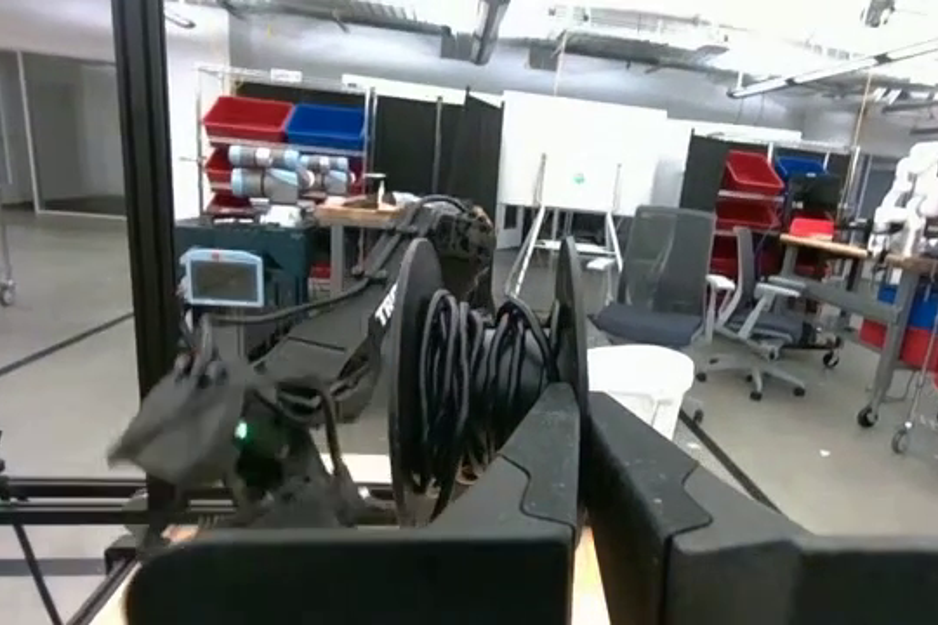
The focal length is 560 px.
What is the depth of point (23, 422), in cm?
224.1
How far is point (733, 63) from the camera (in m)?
5.065
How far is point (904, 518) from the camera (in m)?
2.269
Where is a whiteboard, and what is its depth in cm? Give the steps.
Pixel: (596, 136)
Endpoints: (575, 208), (585, 101)
Apparent span = √((585 − 575)² + (208 − 101)²) = 107 px
True span ≈ 90.2 cm
Depth = focal length × true span ÷ apparent span = 560 × 90.2 ÷ 107 = 472.1 cm
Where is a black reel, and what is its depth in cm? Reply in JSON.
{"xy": [476, 361], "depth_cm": 12.5}
